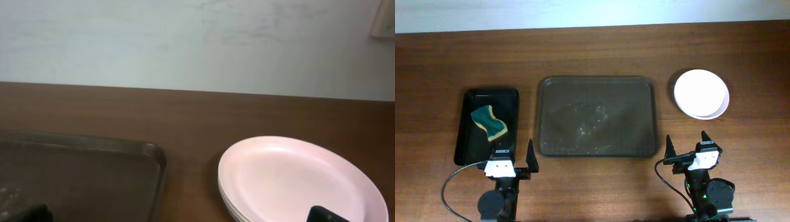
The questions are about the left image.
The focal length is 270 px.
- larger camera distance the spot at pixel (74, 82) or the spot at pixel (381, 172): spot at pixel (74, 82)
- est. distance the spot at pixel (288, 178) to the spot at pixel (134, 147) (inches): 8.7
- depth at the spot at pixel (3, 63) (inches): 23.5
- the spot at pixel (134, 147) depth value (inches): 15.7
- the spot at pixel (21, 29) to the spot at pixel (381, 172) straight line (inches): 28.3
- which nearer the spot at pixel (362, 0) or the spot at pixel (288, 178): spot at pixel (288, 178)
- the spot at pixel (21, 29) observed depth (inches): 22.0
